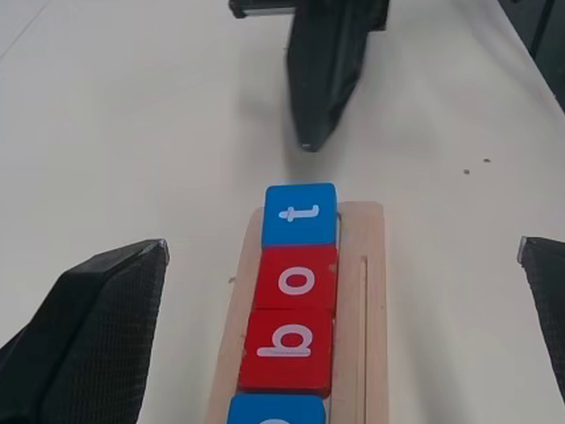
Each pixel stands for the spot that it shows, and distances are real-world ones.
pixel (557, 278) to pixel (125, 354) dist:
73 millimetres
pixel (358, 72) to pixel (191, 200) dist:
104 millimetres
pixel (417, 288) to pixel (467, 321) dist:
23 millimetres
